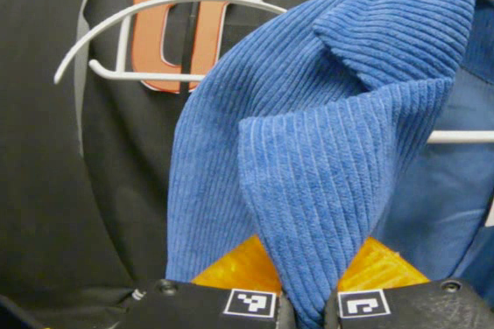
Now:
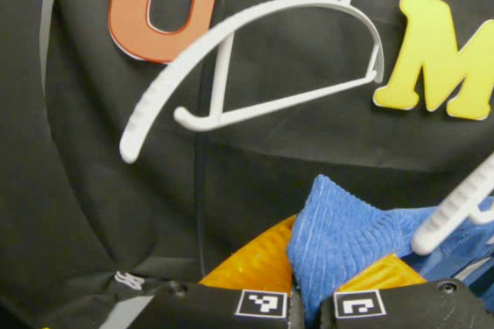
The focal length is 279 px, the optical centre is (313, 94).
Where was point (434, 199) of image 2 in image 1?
hidden
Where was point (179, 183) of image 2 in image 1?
hidden
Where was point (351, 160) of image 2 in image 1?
hidden
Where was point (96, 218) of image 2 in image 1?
[121, 238]
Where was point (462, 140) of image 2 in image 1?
hidden
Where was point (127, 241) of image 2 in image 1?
[147, 263]
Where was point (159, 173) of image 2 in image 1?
hidden
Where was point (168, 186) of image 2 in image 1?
hidden
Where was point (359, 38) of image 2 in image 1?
hidden
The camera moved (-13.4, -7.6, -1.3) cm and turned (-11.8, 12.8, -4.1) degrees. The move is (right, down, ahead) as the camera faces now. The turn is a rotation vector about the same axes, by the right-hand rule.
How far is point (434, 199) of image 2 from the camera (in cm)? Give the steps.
Same point in image 1: hidden, so can't triangulate
Estimated depth ~ 70.6 cm
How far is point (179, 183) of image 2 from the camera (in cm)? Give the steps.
Same point in image 1: hidden, so can't triangulate
Estimated depth ~ 61.4 cm
